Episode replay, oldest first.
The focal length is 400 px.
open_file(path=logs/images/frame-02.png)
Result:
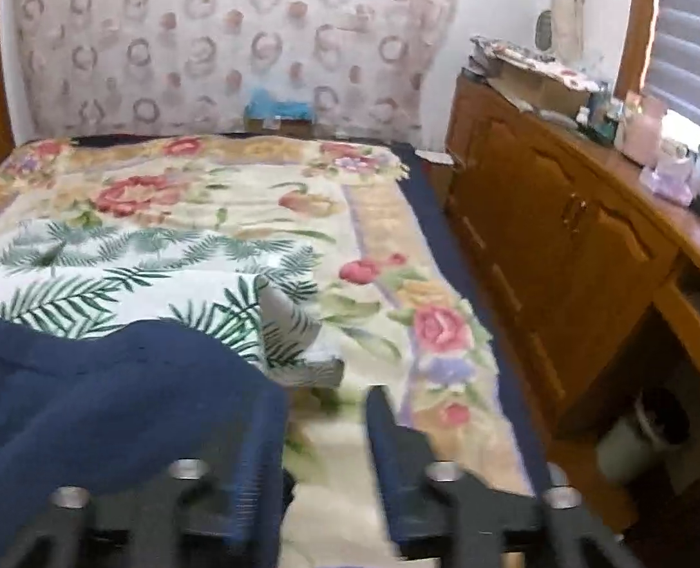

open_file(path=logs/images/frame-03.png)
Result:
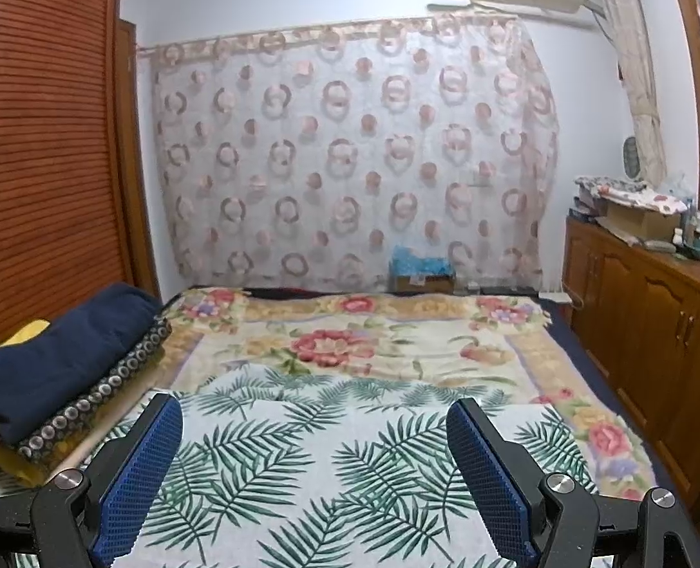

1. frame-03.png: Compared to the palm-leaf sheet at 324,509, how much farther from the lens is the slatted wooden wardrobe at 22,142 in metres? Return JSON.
{"answer_m": 0.44}
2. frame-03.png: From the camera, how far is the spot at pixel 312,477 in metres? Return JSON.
{"answer_m": 0.36}
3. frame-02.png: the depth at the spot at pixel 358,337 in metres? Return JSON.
{"answer_m": 0.64}
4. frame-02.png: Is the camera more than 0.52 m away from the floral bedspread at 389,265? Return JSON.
{"answer": true}
